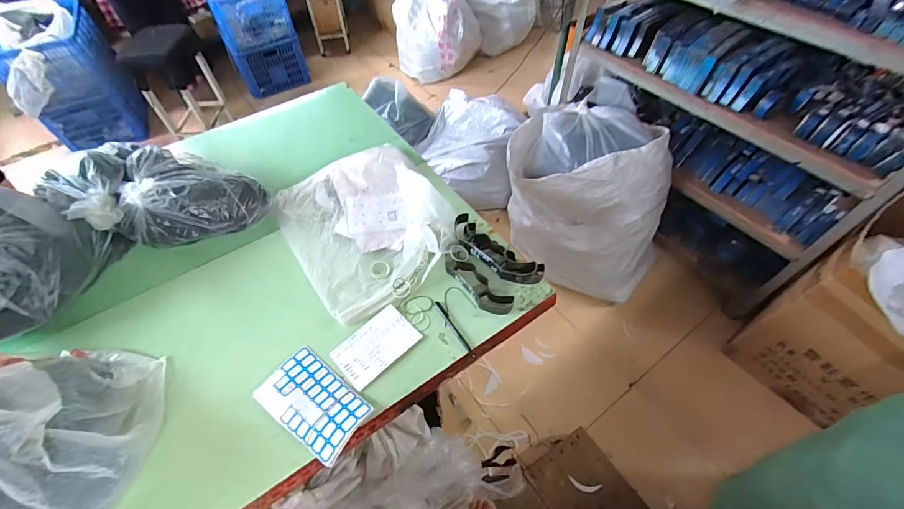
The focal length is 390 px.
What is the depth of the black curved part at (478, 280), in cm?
85.4
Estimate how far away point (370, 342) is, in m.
0.784
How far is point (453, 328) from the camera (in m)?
0.797
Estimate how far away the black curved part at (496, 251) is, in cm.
87.1
